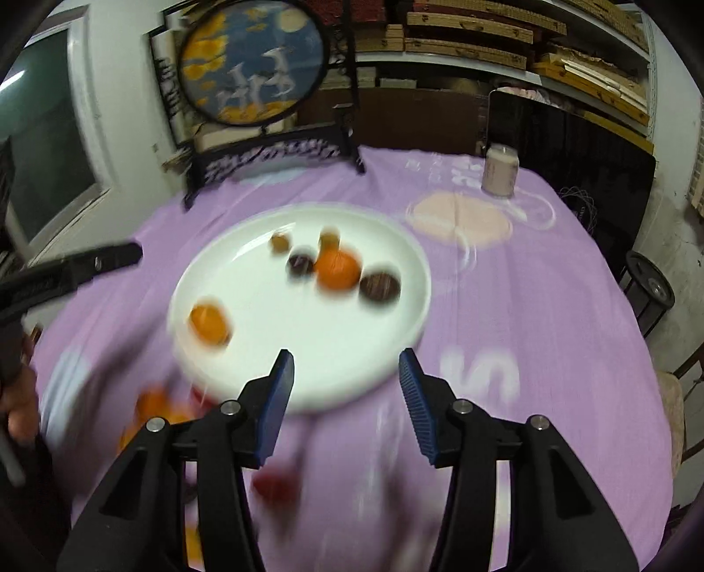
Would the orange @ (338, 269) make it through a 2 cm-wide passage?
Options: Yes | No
No
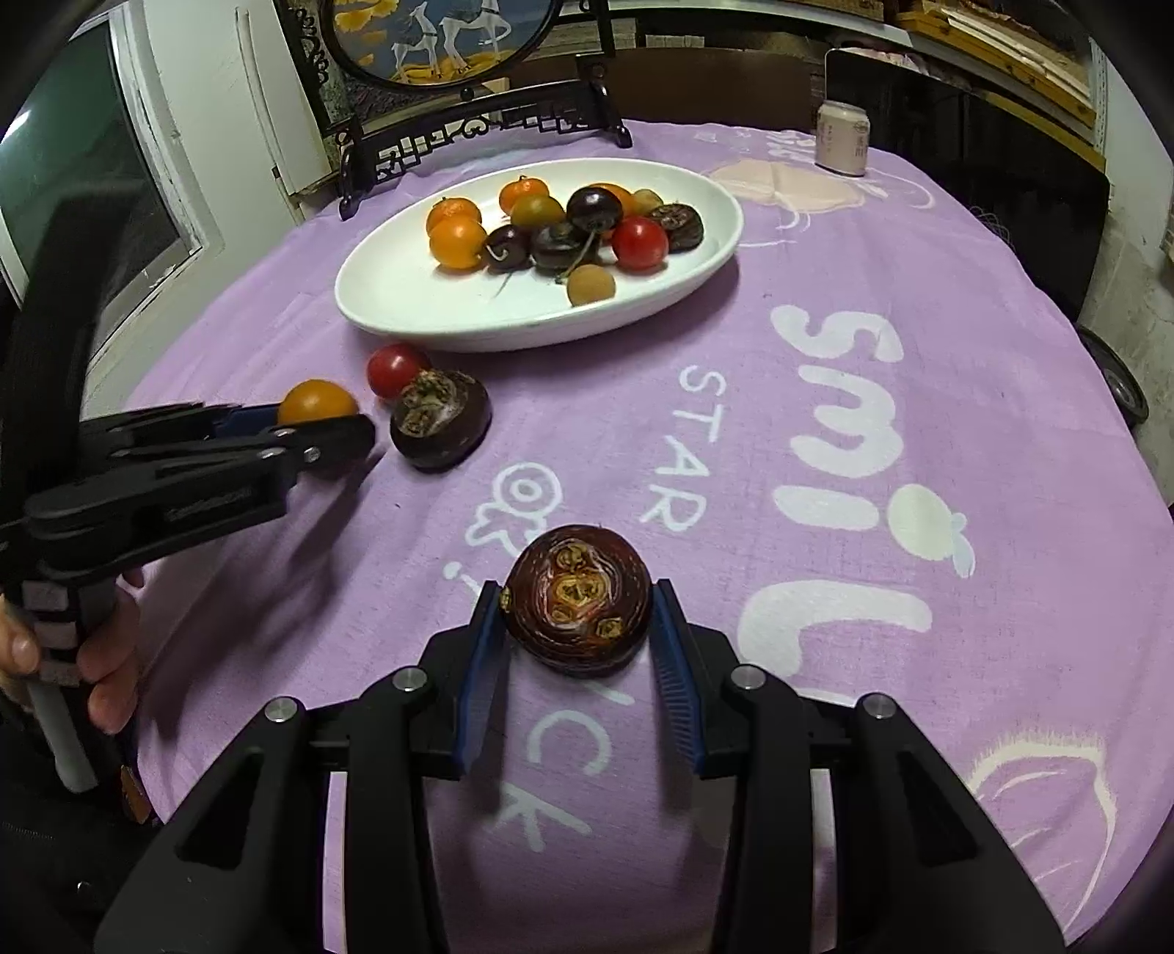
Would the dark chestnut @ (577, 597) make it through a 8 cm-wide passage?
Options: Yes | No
Yes
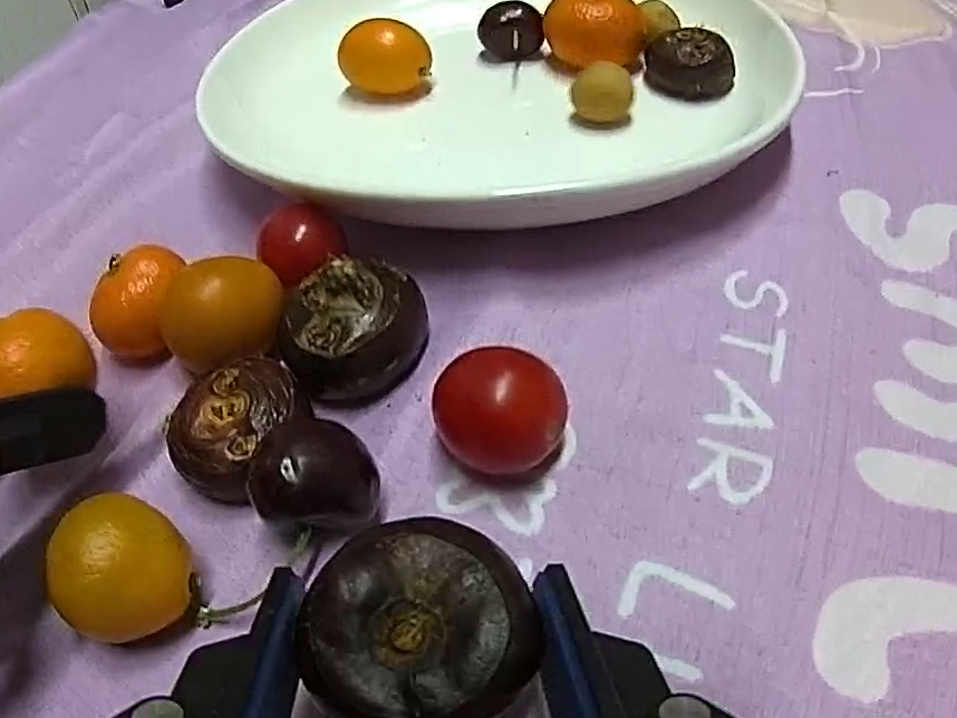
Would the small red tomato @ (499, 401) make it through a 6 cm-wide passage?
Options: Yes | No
Yes
